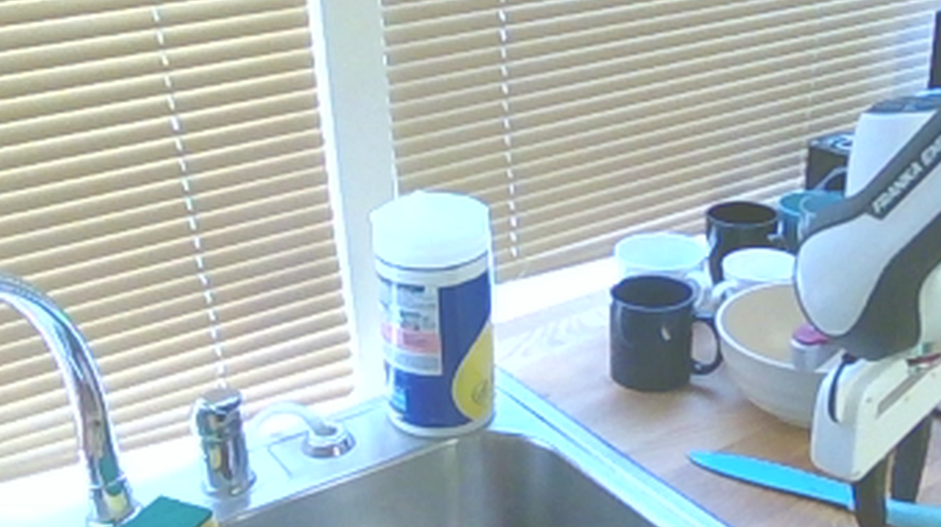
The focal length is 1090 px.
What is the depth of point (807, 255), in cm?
66.8
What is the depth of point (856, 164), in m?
0.74
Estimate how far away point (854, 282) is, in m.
0.63
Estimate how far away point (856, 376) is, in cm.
75.9
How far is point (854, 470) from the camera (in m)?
0.77
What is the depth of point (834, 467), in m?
0.77
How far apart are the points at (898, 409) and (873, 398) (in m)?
0.05
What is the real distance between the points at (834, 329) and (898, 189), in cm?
10.2
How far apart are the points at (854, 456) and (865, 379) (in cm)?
5.5
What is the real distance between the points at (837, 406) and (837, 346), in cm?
10.7
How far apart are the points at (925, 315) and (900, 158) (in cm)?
10.1
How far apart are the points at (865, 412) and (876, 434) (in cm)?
3.3
